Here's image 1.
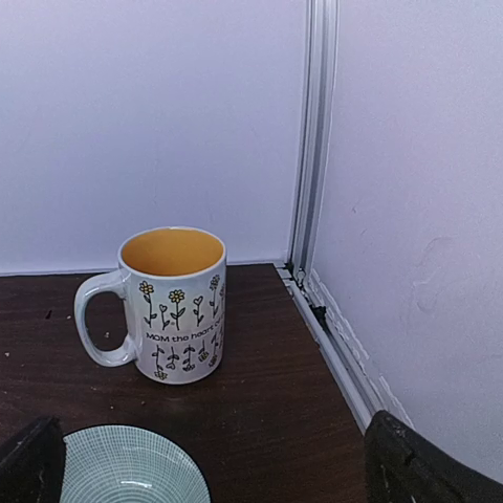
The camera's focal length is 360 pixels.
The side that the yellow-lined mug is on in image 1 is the left.
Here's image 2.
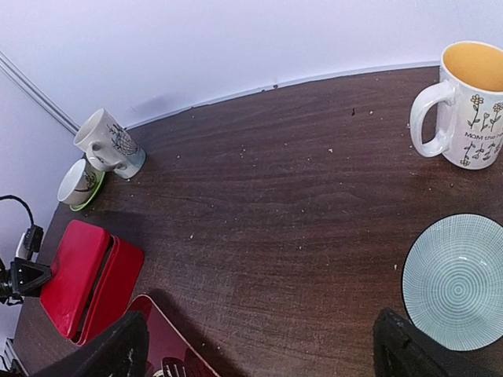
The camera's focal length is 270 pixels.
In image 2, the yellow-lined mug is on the right.
